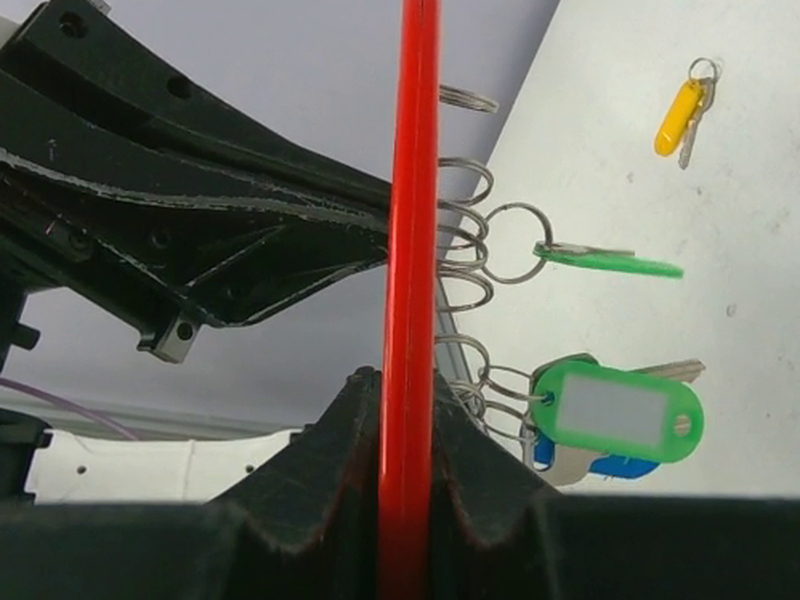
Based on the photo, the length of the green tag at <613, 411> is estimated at four centimetres.
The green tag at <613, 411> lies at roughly eighteen centimetres from the camera.
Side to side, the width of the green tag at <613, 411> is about two centimetres.
